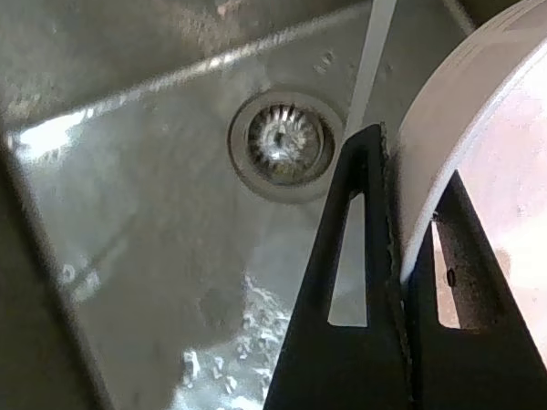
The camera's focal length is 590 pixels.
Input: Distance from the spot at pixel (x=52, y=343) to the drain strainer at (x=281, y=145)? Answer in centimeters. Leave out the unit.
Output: 25.5
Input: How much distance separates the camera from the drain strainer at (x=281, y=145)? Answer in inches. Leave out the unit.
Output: 22.1
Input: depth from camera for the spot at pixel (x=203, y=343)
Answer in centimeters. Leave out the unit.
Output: 50.5
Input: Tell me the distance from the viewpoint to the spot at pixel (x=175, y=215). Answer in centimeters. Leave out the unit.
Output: 53.5
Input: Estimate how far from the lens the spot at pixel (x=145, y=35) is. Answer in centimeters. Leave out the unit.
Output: 49.7
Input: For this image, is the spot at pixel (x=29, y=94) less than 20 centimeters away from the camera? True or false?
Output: False
